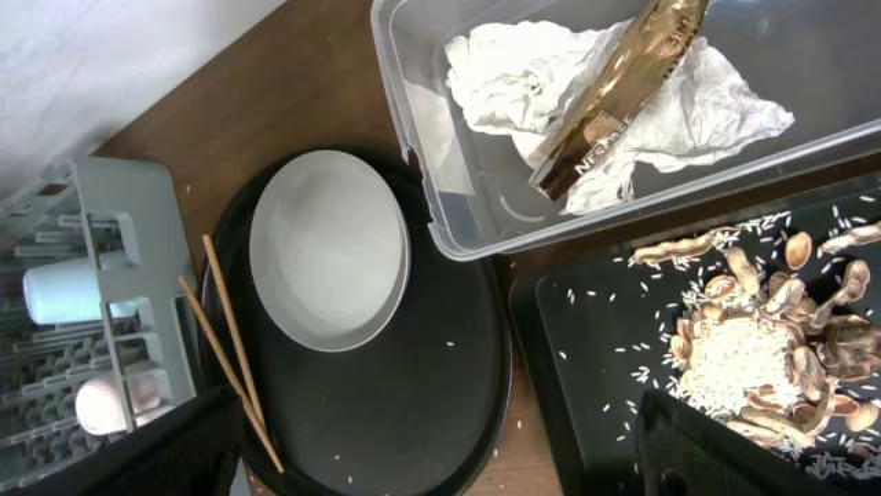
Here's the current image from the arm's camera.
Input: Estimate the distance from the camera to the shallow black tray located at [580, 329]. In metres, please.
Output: 0.335
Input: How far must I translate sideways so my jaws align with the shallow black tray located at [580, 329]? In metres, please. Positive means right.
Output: 0.106
